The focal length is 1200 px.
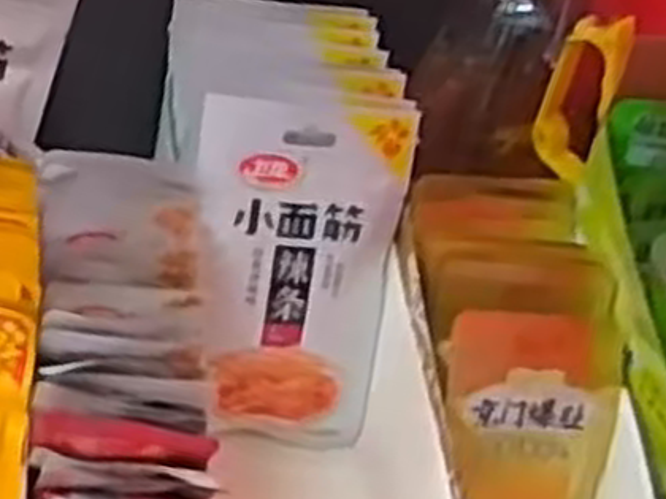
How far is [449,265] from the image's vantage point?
0.563m

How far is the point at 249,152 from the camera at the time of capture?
55.3cm

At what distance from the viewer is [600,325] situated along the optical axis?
582 mm

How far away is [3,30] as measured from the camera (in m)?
0.612

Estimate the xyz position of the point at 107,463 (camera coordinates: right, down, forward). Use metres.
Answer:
(-0.085, 0.081, 0.451)

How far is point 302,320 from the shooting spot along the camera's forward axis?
0.586 meters

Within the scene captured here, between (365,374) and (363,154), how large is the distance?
118 mm

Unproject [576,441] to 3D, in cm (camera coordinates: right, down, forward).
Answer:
(10.6, 8.5, 58.0)

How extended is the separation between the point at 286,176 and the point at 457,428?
0.134m

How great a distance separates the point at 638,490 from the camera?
21.78 inches

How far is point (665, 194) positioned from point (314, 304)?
0.167 m

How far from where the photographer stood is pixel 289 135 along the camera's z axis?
560 millimetres

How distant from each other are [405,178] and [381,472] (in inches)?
5.92

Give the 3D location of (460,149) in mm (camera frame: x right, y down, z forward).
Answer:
(62, -50, 615)

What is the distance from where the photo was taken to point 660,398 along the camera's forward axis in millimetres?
559

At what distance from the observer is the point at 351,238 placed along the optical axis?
0.579 metres
